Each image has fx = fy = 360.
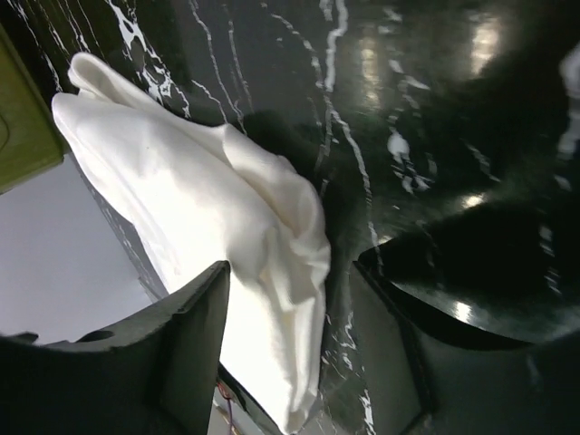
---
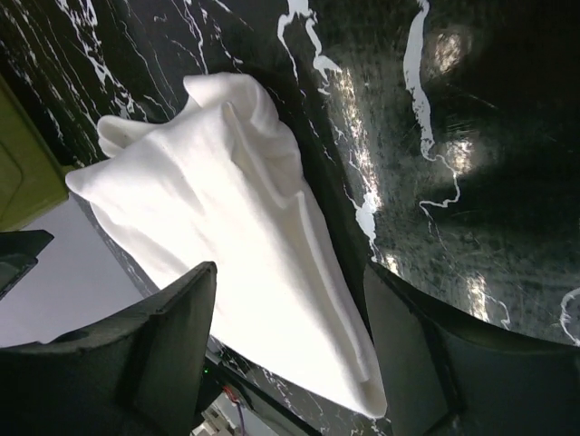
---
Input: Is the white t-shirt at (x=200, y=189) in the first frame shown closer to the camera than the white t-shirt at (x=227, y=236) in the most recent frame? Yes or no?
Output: yes
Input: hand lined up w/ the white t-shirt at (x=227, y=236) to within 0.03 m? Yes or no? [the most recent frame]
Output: no
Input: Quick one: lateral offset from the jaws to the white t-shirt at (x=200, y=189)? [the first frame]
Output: left 0.039 m
